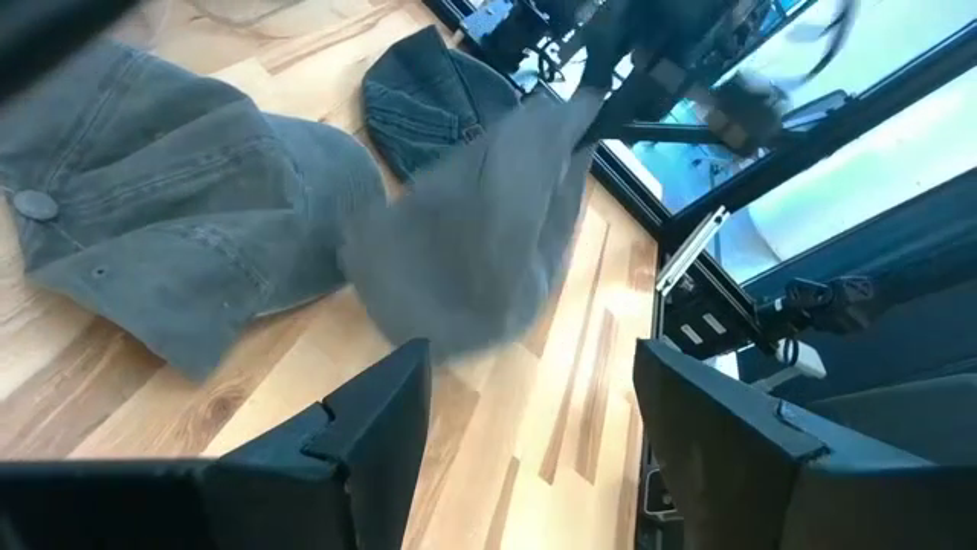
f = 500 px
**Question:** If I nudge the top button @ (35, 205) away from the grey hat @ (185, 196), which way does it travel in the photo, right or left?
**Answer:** left

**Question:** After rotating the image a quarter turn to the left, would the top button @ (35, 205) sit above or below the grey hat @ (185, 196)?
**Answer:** below

